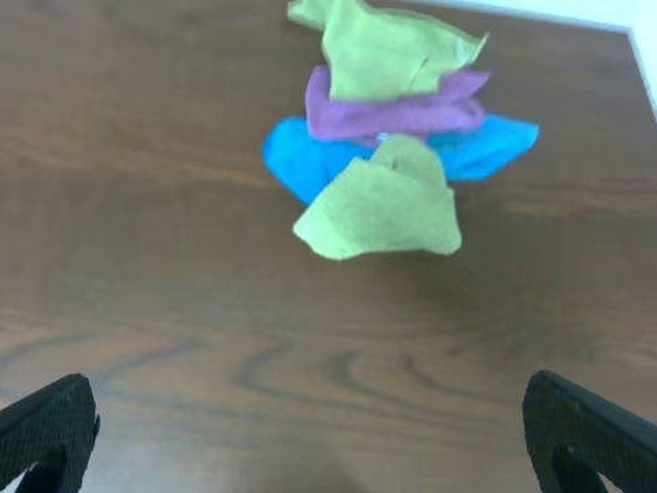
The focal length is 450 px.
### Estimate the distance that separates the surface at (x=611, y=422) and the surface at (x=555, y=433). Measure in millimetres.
It's about 16 mm.

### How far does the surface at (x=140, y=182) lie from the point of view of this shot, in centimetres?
I'd say 48.6 cm.

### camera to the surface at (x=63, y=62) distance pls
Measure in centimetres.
52.3 cm, roughly.

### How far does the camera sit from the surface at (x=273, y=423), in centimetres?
Estimated at 42.4 cm.

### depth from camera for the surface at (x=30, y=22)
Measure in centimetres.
The camera is 53.5 cm from the surface at (x=30, y=22).

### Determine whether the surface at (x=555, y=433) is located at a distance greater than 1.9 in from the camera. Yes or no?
Yes.

